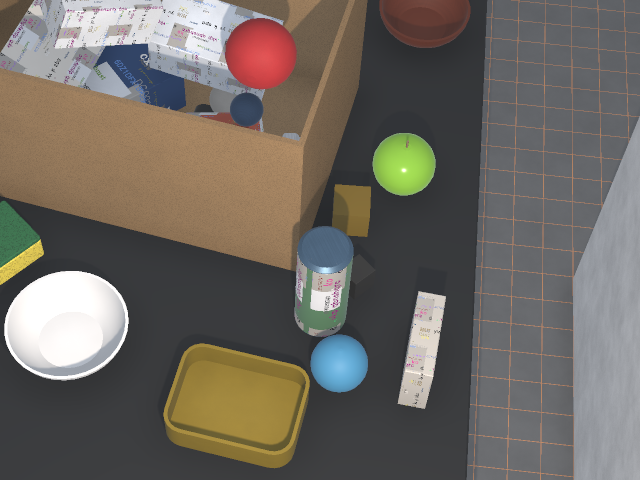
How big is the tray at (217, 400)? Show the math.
Actual span ~ 13.1 cm
Opposite edges: (171, 389), (302, 421)
Apparent span = sqrt((302 - 171)**2 + (421 - 389)**2) = 135 px
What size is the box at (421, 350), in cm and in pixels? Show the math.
Actual span ~ 11.3 cm
Opposite edges: (412, 406), (432, 294)
Apparent span = sqrt((432 - 412)**2 + (406 - 294)**2) = 114 px
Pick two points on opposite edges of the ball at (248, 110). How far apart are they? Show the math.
Actual span ~ 3.2 cm
Opposite edges: (230, 110), (262, 110)
Apparent span = 262 - 230 = 32 px
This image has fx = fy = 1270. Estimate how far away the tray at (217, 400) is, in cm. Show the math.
Depth = focal length * actual span / apparent span = 1270 * 13.1 / 135 = 123.2 cm
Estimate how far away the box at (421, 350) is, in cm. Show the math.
Depth = focal length * actual span / apparent span = 1270 * 11.3 / 114 = 125.9 cm
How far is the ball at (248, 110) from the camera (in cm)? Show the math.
Depth = focal length * actual span / apparent span = 1270 * 3.2 / 32 = 127.0 cm
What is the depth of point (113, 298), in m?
1.279
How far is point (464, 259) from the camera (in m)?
1.354
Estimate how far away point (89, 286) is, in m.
1.290
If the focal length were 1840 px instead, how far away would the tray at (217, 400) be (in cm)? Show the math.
Depth = focal length * actual span / apparent span = 1840 * 13.1 / 135 = 178.5 cm
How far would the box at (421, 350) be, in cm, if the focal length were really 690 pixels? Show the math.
Depth = focal length * actual span / apparent span = 690 * 11.3 / 114 = 68.4 cm
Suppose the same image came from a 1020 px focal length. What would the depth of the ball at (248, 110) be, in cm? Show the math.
Depth = focal length * actual span / apparent span = 1020 * 3.2 / 32 = 102.0 cm
